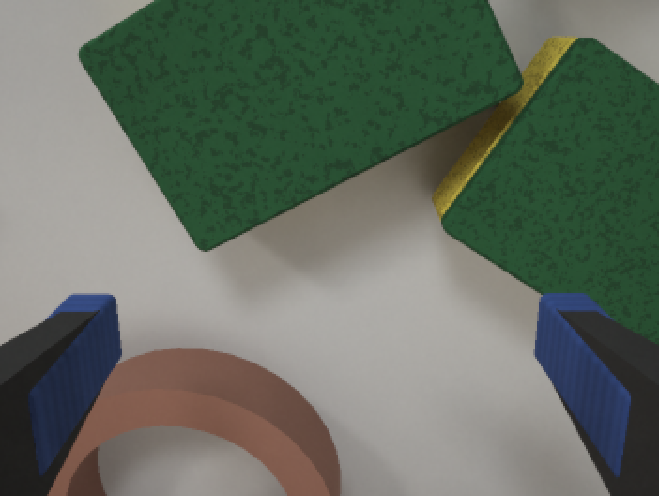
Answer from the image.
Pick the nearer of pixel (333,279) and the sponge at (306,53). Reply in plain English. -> Looking at pixel (333,279) and the sponge at (306,53), what sits nearer the lens is the sponge at (306,53).
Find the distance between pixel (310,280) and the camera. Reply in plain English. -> Pixel (310,280) appears at a camera distance of 189 millimetres.
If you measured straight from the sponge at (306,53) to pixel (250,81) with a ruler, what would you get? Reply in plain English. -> The real-world distance between the sponge at (306,53) and pixel (250,81) is approximately 15 millimetres.
